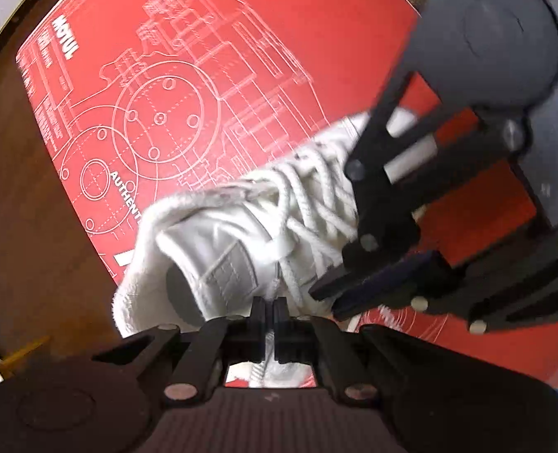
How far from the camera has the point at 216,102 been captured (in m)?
0.247

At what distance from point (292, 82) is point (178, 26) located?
130 millimetres

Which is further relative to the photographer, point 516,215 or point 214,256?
point 516,215

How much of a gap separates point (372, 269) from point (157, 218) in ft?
0.320

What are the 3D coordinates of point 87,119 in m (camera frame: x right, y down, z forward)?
(-0.199, -0.113, 0.264)

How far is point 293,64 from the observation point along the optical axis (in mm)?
236

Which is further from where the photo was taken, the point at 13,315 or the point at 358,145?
the point at 13,315

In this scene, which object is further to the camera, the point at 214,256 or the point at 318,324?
the point at 214,256

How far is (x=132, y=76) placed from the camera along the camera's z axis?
9.95 inches

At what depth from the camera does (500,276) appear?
8.3 centimetres

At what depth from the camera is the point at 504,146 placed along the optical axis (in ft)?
0.215

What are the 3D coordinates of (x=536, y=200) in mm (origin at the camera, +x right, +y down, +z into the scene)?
(75, -8, 67)

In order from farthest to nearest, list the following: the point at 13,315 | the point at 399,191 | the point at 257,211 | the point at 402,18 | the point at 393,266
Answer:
the point at 13,315
the point at 402,18
the point at 257,211
the point at 393,266
the point at 399,191

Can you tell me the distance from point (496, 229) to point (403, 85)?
0.225 m

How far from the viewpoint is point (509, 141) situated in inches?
2.52

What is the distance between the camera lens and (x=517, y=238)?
0.265 feet

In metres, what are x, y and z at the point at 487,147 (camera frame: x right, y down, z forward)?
(0.058, -0.022, 0.069)

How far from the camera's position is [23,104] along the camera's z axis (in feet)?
3.339

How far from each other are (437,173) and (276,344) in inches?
3.06

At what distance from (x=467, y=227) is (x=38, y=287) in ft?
5.319

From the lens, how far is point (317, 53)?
0.232m

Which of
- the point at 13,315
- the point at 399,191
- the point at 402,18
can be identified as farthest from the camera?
the point at 13,315

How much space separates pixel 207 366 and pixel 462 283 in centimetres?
8.9
